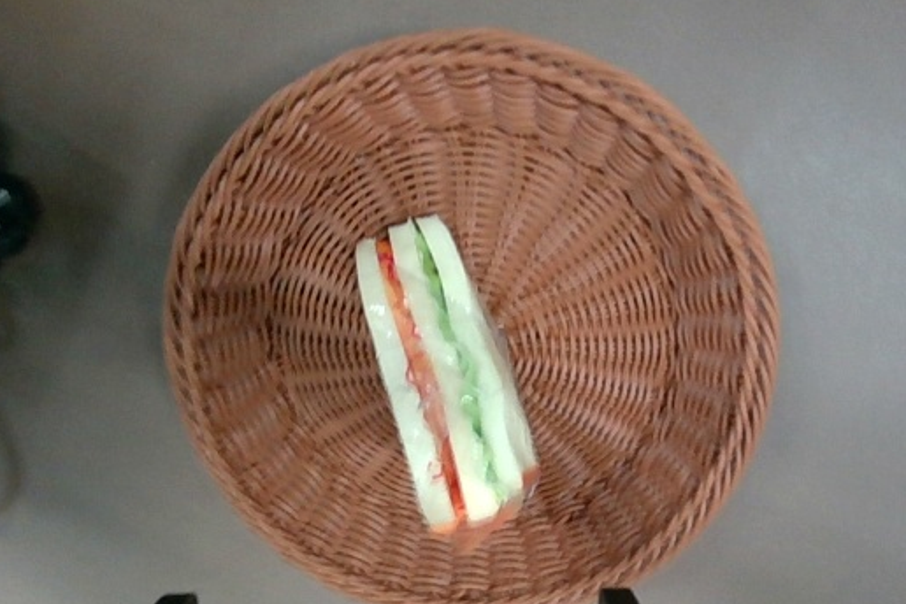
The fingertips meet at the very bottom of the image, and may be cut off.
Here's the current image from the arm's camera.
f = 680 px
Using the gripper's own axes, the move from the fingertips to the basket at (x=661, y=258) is 101 mm right, 79 mm up and 201 mm forward.
